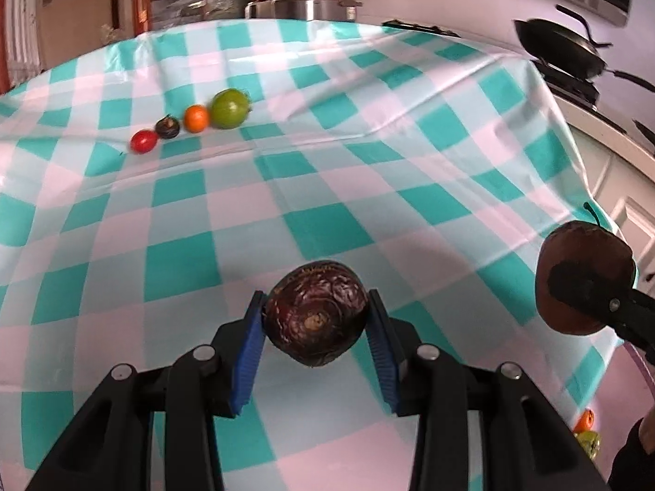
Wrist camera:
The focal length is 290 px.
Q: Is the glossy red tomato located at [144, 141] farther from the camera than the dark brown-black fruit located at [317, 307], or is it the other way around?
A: The farther one is the glossy red tomato.
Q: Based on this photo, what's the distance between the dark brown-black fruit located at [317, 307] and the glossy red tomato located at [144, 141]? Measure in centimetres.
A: I get 35.6 cm.
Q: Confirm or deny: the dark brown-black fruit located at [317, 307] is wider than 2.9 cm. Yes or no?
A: yes
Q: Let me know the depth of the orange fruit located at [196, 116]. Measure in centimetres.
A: 36.1 cm.
